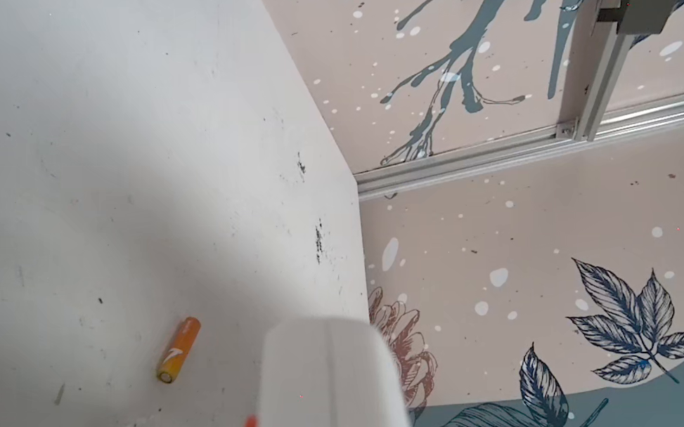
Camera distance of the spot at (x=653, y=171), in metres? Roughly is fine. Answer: 0.86 m.
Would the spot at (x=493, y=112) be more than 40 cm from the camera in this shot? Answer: Yes.
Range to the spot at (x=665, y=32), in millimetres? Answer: 758 mm.
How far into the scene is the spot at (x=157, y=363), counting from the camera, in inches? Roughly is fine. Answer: 10 in.
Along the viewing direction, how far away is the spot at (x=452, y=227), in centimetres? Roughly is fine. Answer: 93 cm.
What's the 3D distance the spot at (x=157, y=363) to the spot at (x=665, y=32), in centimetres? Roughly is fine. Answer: 82 cm.
